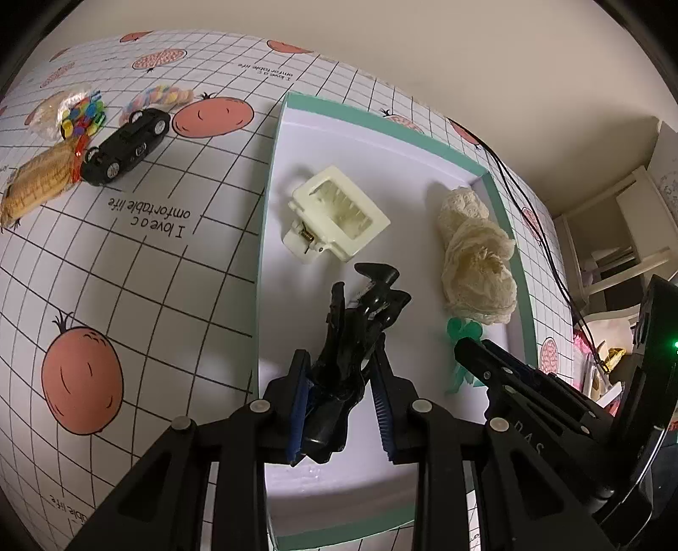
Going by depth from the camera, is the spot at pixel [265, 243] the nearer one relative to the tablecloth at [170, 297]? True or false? false
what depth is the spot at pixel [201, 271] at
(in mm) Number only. 132
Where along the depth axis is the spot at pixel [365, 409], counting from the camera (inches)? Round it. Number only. 6
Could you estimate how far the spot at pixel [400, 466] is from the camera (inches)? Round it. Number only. 5
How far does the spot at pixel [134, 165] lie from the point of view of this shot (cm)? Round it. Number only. 13
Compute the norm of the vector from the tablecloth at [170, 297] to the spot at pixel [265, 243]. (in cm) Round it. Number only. 6
